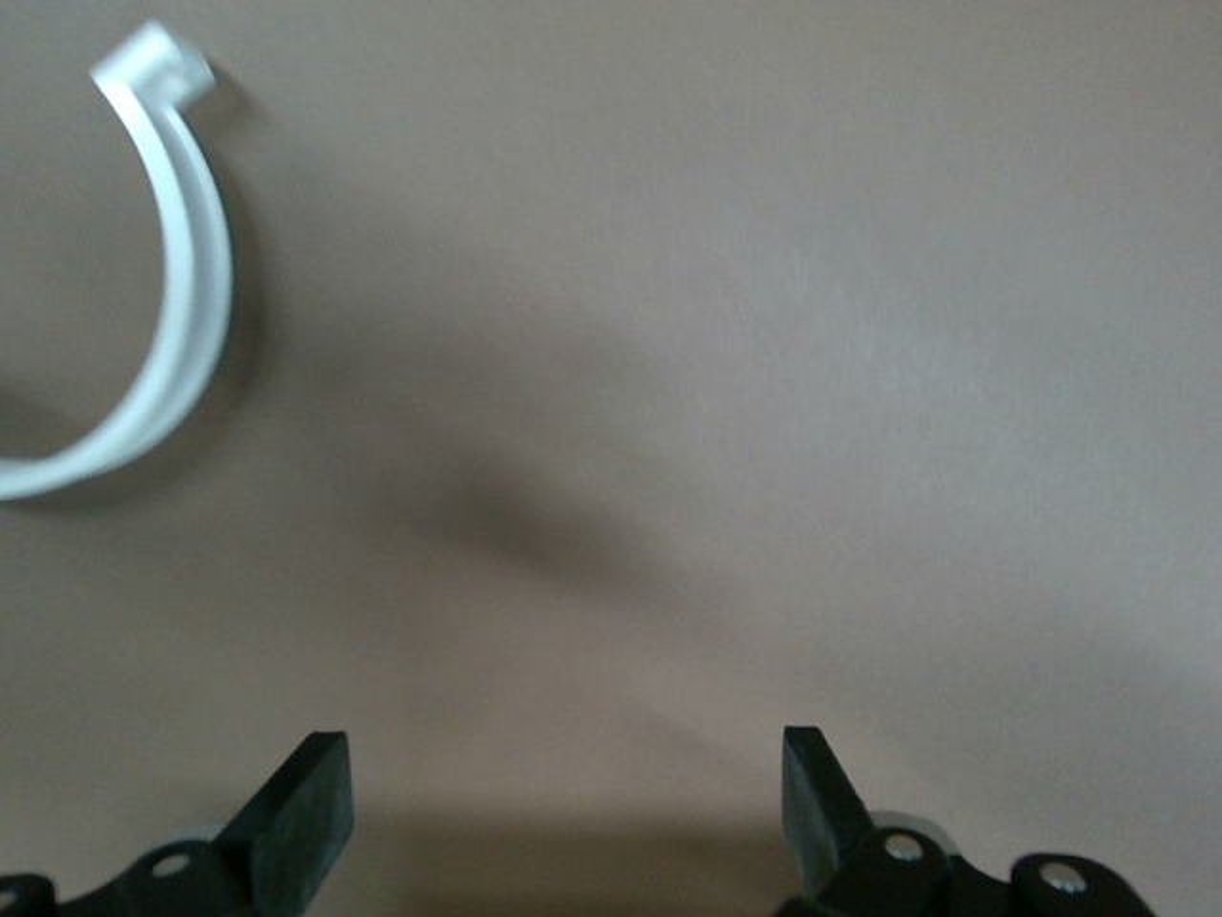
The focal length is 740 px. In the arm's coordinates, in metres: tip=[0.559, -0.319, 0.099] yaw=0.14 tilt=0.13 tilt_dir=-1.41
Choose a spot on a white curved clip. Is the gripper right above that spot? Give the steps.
White curved clip: pixel (155, 75)
Going straight down, the gripper lands at: (587, 574)
Offset right in the picture ≈ -0.123 m
Offset up in the picture ≈ 0.167 m
Picture right, in the arm's axes = (cos(yaw), sin(yaw)) = (cos(0.14), sin(0.14)) = (0.990, 0.140)
Picture up, in the arm's axes = (-sin(yaw), cos(yaw)) = (-0.140, 0.990)
Move = offset right * picture right + offset up * picture up = -0.123 * (0.990, 0.140) + 0.167 * (-0.140, 0.990) = (-0.145, 0.148) m
Target = tip + move = (0.559, -0.319) + (-0.145, 0.148) = (0.414, -0.171) m
Length of the move = sqrt((-0.145)^2 + 0.148^2) = 0.207 m
Lined up (within 0.02 m)? 0.207 >= 0.02, so no
